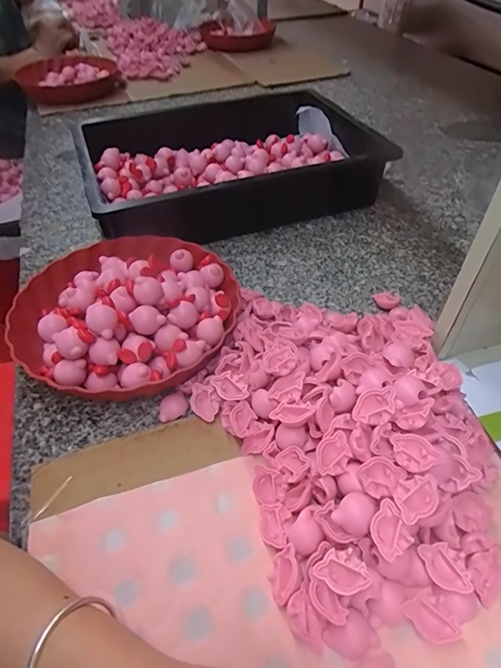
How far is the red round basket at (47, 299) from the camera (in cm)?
48.1
